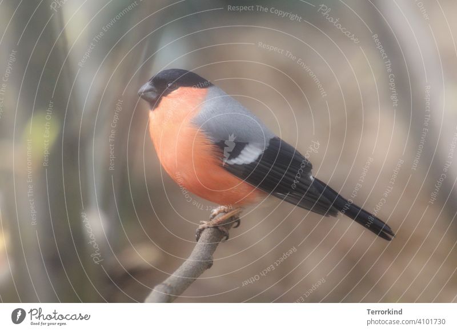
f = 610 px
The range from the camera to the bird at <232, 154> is 32 centimeters.
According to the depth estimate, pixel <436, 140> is 34 centimeters from the camera.
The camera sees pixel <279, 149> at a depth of 33 centimeters.
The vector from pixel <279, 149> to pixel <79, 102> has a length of 11 centimeters.
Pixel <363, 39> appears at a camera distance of 33 centimeters.
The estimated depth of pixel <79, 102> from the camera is 32 centimeters.
